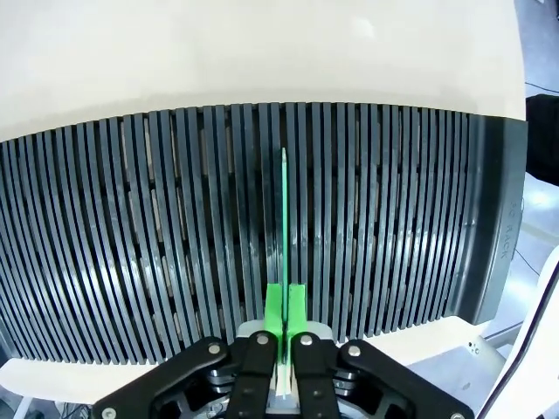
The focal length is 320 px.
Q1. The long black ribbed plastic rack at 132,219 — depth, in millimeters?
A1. 184mm

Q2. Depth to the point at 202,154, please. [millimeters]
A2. 180mm

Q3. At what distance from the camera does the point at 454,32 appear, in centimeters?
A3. 20.1cm

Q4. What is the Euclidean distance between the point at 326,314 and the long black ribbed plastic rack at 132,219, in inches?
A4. 6.0in

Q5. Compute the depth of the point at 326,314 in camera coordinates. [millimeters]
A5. 223mm

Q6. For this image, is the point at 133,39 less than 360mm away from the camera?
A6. yes

